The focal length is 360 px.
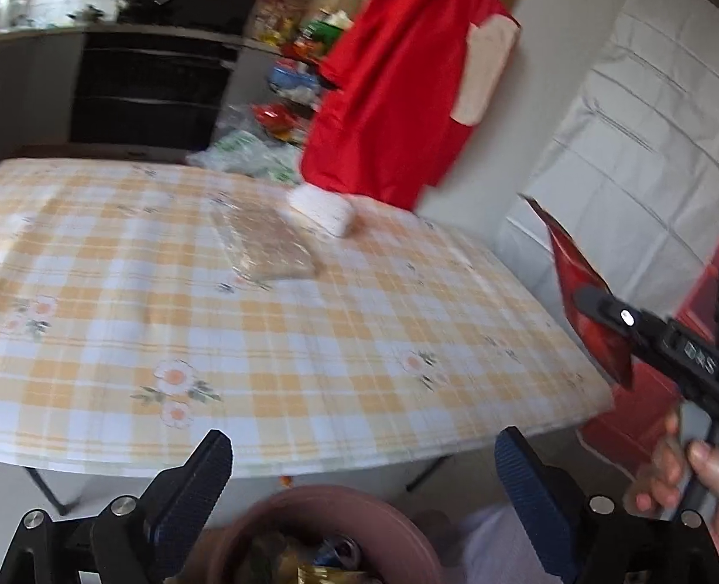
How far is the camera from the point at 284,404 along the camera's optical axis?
1.002 feet

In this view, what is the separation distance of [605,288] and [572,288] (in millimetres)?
23

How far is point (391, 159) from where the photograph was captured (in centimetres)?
76.2

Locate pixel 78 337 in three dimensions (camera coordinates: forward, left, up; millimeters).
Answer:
(257, 260, -34)

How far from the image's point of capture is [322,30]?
3.810 feet

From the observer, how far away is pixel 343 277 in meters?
0.515

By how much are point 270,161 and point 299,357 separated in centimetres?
109.8

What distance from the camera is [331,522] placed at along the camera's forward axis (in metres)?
0.387

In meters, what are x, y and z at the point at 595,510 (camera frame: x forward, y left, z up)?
(0.065, -0.061, -0.054)

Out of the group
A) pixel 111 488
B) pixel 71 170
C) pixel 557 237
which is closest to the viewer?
pixel 557 237

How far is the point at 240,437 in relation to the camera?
0.854ft

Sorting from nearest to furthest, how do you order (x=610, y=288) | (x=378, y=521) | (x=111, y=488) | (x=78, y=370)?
(x=78, y=370) < (x=378, y=521) < (x=111, y=488) < (x=610, y=288)

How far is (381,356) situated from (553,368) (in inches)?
14.31

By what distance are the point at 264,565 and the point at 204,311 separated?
29.4 centimetres

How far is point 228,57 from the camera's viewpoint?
5.064 ft

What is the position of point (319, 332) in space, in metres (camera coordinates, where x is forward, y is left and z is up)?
(0.401, 0.045, -0.045)

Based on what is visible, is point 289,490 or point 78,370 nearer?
point 78,370

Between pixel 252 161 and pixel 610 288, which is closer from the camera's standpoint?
pixel 610 288

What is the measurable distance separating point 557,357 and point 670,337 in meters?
0.521

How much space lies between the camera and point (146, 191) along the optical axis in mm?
506

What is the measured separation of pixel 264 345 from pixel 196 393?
0.094 meters

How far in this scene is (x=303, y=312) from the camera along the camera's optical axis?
16.44 inches

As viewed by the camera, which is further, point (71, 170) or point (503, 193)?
point (503, 193)
